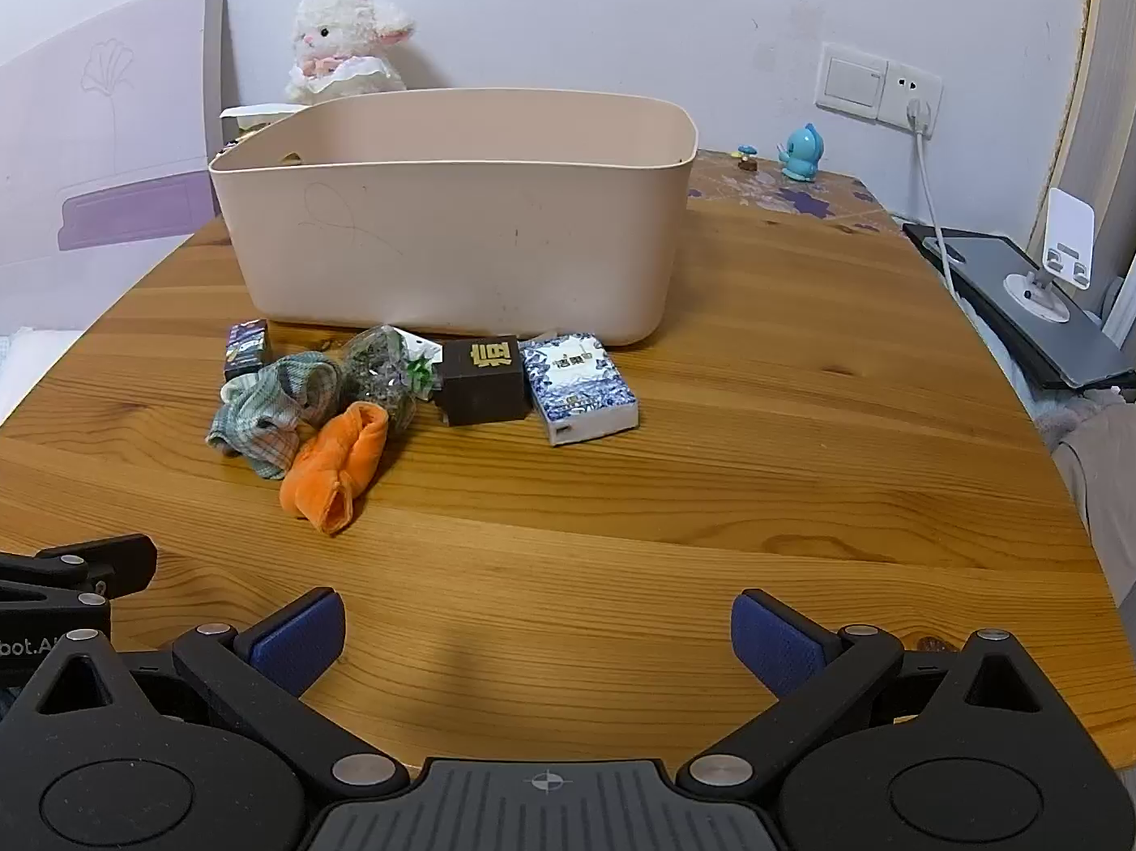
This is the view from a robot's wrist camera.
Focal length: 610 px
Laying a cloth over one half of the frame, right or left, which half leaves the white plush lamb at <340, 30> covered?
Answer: Left.
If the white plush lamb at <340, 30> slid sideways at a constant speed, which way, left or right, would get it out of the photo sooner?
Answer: Left.
